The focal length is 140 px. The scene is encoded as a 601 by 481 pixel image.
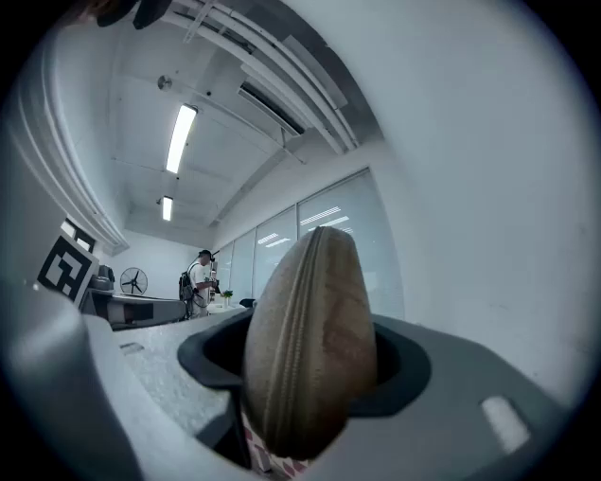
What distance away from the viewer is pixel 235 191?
3.101m

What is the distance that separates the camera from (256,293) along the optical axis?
222.8cm

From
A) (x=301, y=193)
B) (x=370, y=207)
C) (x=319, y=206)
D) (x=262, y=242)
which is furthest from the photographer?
(x=262, y=242)

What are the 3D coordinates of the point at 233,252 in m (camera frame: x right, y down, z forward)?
(-1.616, 0.283, 3.268)

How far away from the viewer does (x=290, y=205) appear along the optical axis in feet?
6.951

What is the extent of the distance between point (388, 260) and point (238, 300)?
271.0 centimetres

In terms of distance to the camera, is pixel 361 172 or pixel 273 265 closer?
pixel 361 172

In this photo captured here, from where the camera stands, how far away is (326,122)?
133.4cm

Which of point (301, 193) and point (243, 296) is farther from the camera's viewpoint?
point (243, 296)

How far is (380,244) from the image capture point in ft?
3.799

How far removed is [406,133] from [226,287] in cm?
388.7

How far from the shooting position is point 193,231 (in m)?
4.300

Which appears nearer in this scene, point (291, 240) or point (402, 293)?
point (402, 293)

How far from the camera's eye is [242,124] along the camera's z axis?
177.9 cm

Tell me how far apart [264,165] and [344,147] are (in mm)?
1733

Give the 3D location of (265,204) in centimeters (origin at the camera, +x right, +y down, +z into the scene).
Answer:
(-66.9, -67.9, 266.3)

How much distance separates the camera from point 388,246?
1.109m

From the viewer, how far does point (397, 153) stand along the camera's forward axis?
1.064m

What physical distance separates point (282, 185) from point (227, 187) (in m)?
1.627

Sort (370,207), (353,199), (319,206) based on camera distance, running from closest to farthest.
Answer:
(370,207), (353,199), (319,206)

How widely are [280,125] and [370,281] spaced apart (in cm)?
196.8

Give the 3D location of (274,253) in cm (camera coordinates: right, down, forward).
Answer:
(-38.3, 19.2, 212.3)

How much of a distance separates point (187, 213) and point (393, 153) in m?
5.282
